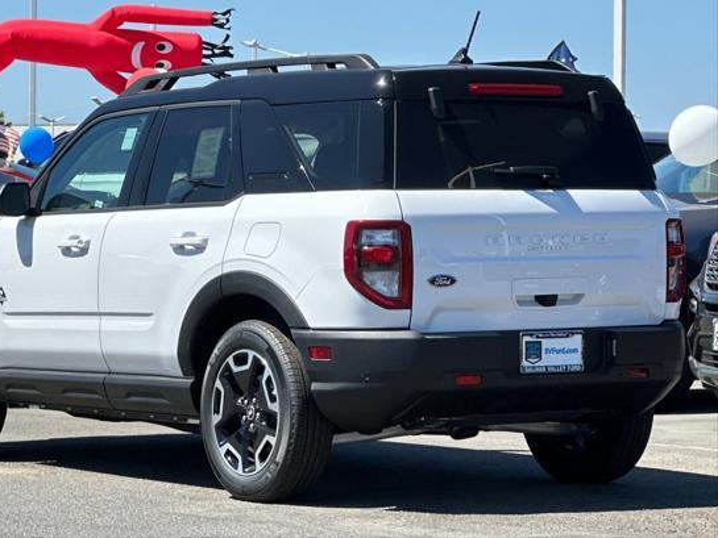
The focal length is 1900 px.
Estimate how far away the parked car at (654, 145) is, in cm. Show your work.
Edges: (653, 131), (653, 164)
Actual span ≈ 26.4 cm
Span in pixels = 164 - 131 = 33 px
Depth = focal length * actual span / span in pixels = 1900 * 26.4 / 33 = 1520.0 cm
